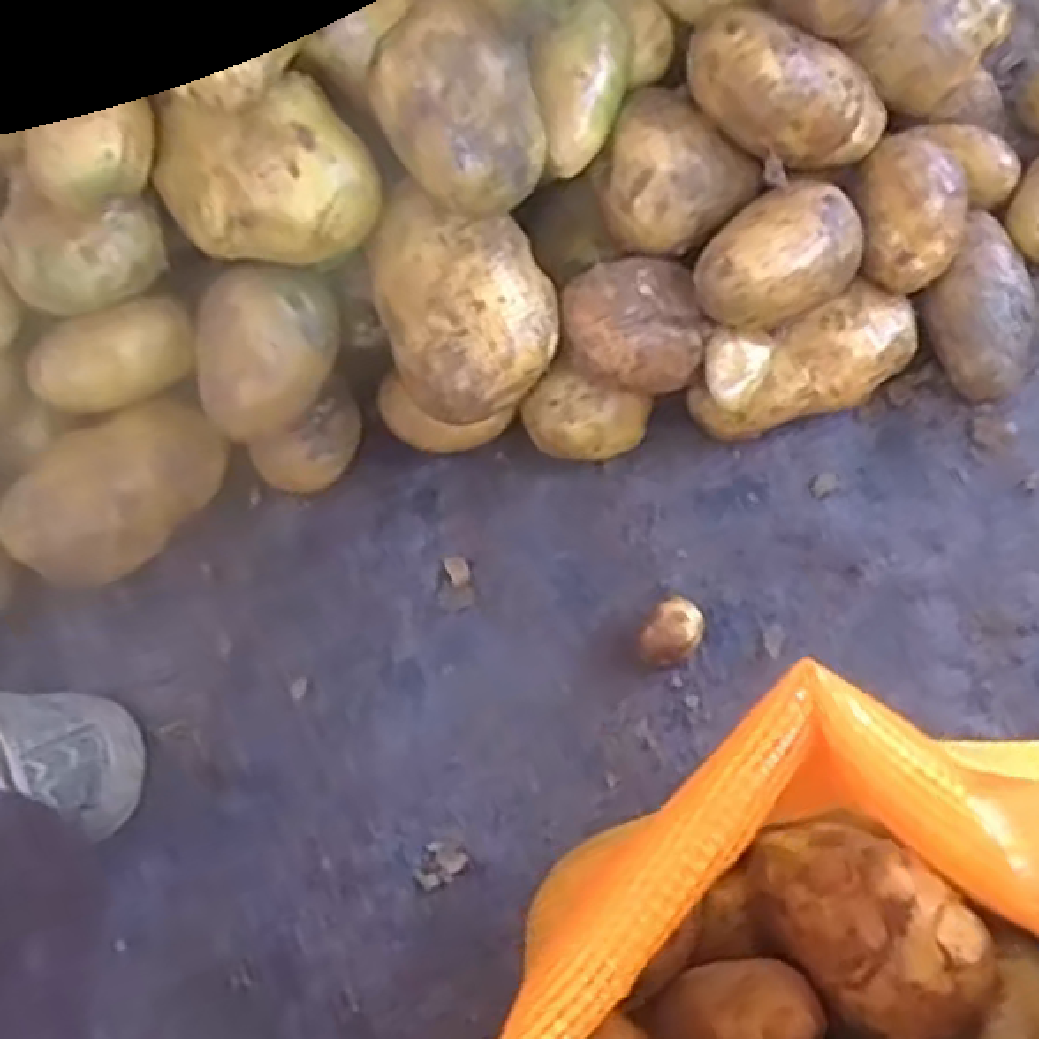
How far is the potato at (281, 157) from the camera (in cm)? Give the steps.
Edges: (151, 179), (382, 179)
Actual size ≈ 10.4 cm
Apparent size = 382 - 151 = 231 px
Focal length ≈ 1100 px
Distance from the camera = focal length * actual size / apparent size = 1100 * 10.4 / 231 = 49.5 cm
